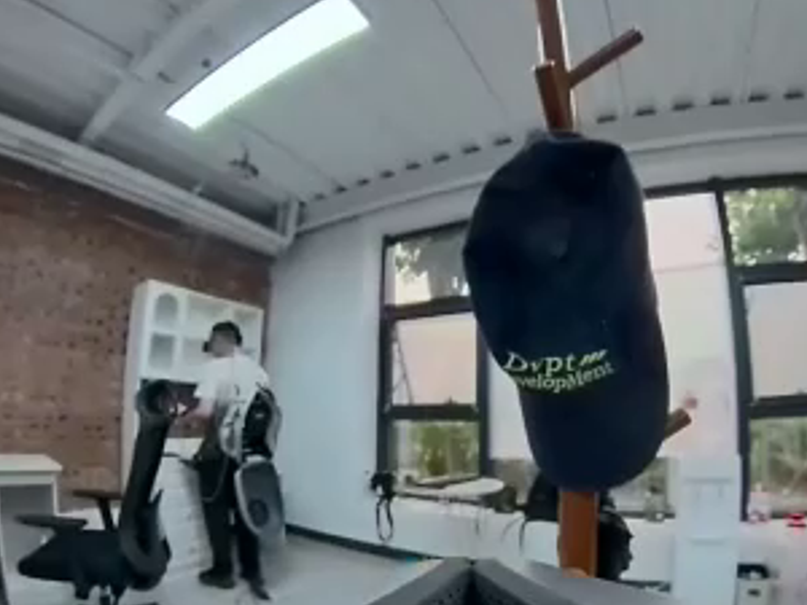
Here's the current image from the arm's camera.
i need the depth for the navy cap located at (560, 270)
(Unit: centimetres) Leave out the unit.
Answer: 28.6
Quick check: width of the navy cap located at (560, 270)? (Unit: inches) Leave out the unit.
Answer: 5.1
